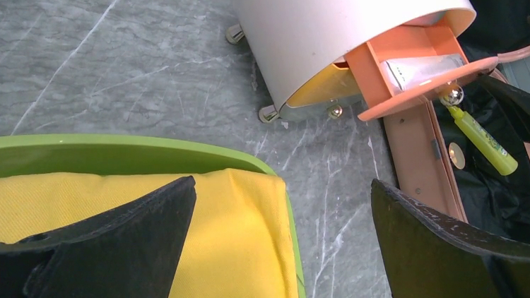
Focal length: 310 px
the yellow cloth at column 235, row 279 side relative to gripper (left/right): left
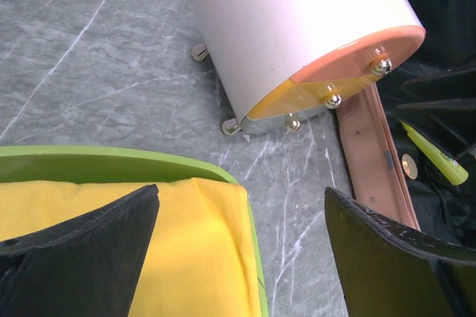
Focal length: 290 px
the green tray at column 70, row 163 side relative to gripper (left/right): left
